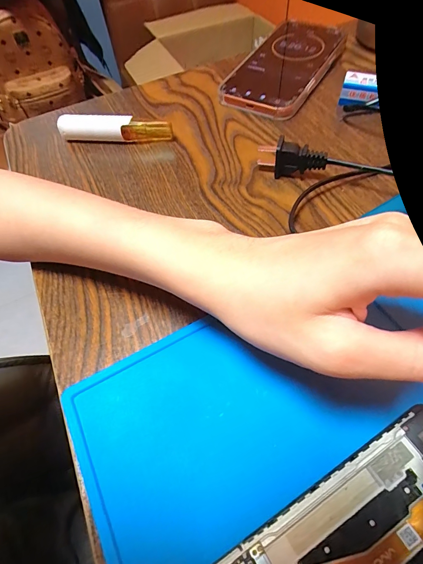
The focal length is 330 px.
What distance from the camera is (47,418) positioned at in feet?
1.29

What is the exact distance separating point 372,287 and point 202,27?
95.5 centimetres

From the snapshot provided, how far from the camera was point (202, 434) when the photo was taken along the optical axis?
17.2 centimetres

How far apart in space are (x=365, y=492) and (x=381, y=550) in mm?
20

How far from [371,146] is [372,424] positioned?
0.749ft

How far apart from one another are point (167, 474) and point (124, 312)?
0.315 ft

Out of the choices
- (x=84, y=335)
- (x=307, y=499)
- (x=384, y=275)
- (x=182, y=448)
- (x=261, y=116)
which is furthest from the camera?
(x=261, y=116)

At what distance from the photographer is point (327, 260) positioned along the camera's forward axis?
11.3 cm

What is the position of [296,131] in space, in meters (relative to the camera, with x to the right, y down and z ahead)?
(0.078, -0.138, 0.300)

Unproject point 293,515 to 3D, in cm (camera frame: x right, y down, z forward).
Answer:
(3.6, 10.3, 14.5)

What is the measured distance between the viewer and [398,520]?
14.3 centimetres

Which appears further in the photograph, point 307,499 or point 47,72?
point 47,72

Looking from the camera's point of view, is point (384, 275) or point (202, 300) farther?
point (202, 300)

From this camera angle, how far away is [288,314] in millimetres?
121

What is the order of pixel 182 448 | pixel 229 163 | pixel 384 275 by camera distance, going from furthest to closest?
pixel 229 163, pixel 182 448, pixel 384 275

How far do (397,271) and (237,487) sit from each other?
12.6cm

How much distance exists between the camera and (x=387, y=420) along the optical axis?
164 millimetres

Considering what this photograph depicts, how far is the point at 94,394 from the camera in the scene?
0.600ft

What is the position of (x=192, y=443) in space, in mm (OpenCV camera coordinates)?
(-10, 84, 170)

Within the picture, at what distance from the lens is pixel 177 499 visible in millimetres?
158

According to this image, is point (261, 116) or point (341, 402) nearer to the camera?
point (341, 402)

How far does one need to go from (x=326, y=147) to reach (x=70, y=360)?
260 mm

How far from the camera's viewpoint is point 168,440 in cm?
17.2
